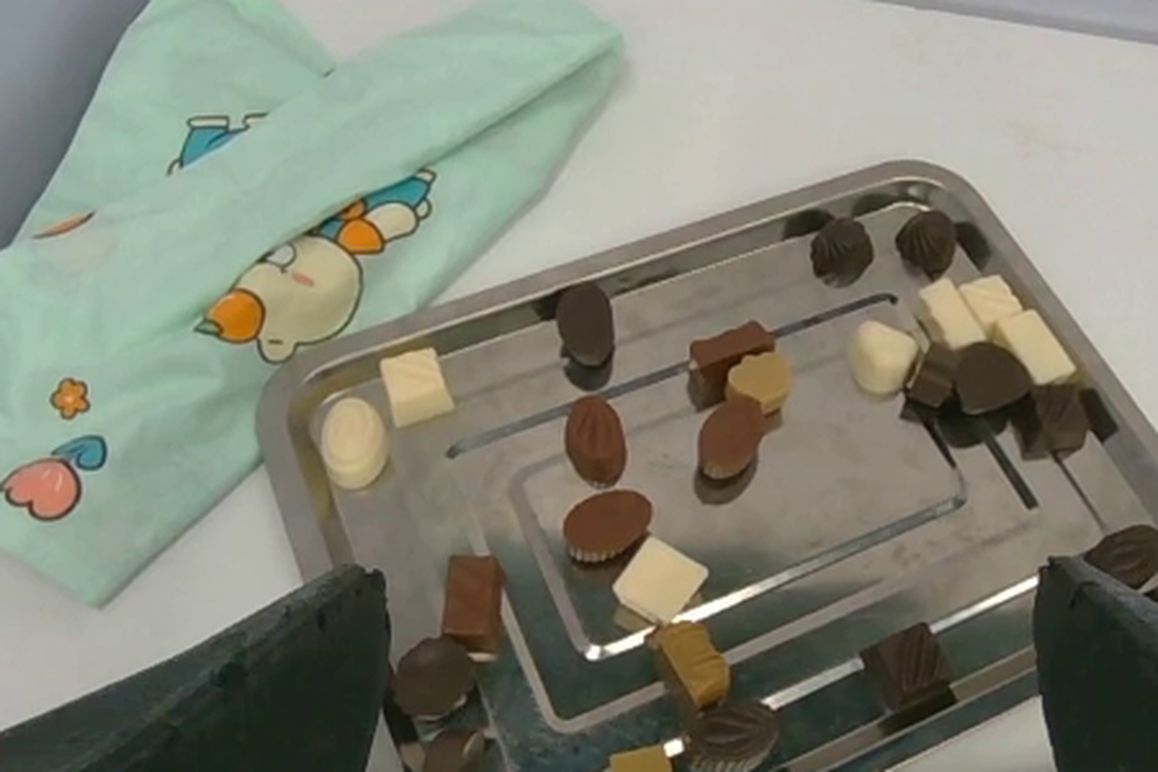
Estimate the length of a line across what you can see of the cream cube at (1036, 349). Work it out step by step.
Real size ≈ 3.7 cm
Endpoints: (1008, 318), (1063, 379)
Apparent size = √((1063 − 1008)² + (379 − 318)²) = 82 px
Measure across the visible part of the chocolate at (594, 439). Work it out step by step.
Real size ≈ 3.6 cm
Endpoints: (594, 397), (594, 482)
Apparent size = 482 − 397 = 85 px
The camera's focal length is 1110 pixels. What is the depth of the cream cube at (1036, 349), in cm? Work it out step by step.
Depth = focal length × real size / apparent size = 1110 × 3.7 / 82 = 50.1 cm
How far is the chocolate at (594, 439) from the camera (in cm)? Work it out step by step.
Depth = focal length × real size / apparent size = 1110 × 3.6 / 85 = 47.0 cm
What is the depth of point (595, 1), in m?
0.61
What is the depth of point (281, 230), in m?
0.47
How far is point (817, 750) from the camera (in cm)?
41.2
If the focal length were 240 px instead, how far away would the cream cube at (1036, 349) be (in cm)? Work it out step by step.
Depth = focal length × real size / apparent size = 240 × 3.7 / 82 = 10.8 cm
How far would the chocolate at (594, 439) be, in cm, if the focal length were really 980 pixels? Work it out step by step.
Depth = focal length × real size / apparent size = 980 × 3.6 / 85 = 41.5 cm
